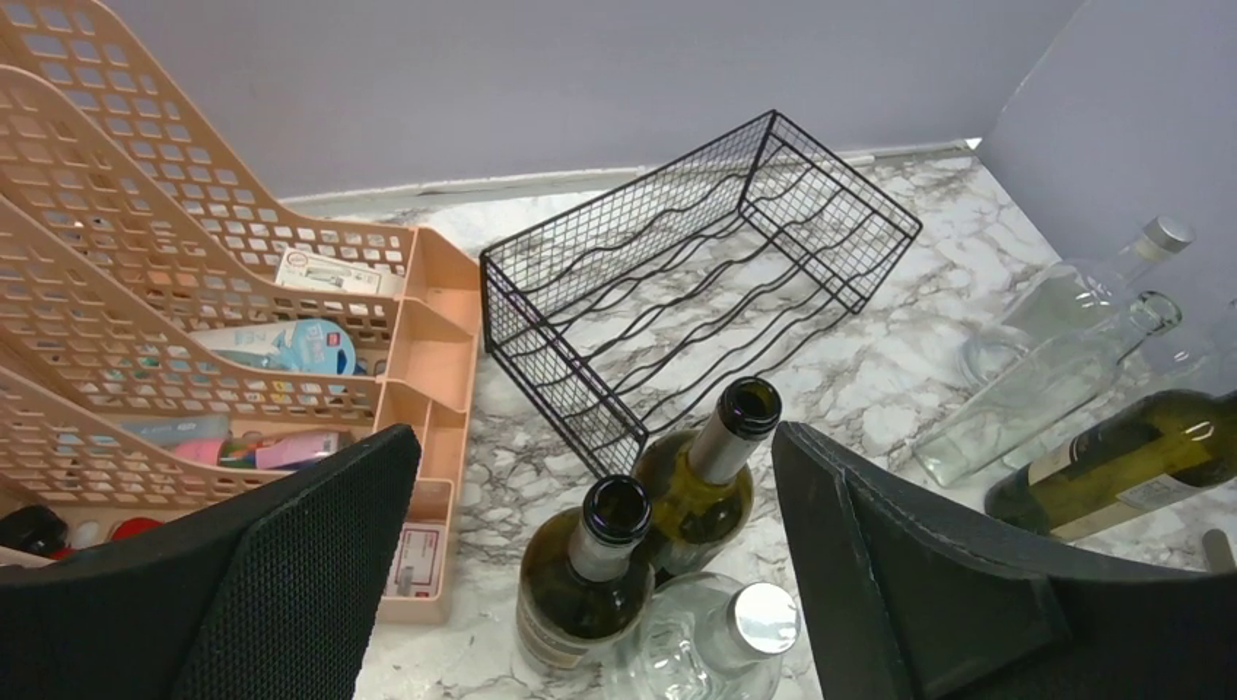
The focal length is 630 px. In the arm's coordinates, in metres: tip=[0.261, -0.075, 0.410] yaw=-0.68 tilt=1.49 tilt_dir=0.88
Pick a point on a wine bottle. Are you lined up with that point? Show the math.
Wine bottle: at (585, 589)
Spot straight below the gripper: (538, 638)
Offset right in the picture ≈ 0.020 m
Offset up in the picture ≈ 0.016 m
Picture right, in the arm's axes = (cos(yaw), sin(yaw)) = (cos(-0.68), sin(-0.68)) = (0.778, -0.629)
Picture up, in the arm's axes = (-sin(yaw), cos(yaw)) = (0.629, 0.778)
Move = offset right × picture right + offset up × picture up = 0.020 × (0.778, -0.629) + 0.016 × (0.629, 0.778) = (0.026, 0.000) m
New position = tip + move = (0.261, -0.075) + (0.026, 0.000) = (0.287, -0.075) m
Distance to move = √(0.026² + 0.000²) = 0.026 m
Lined up (within 0.02 m)? 0.026 ≥ 0.02, so no
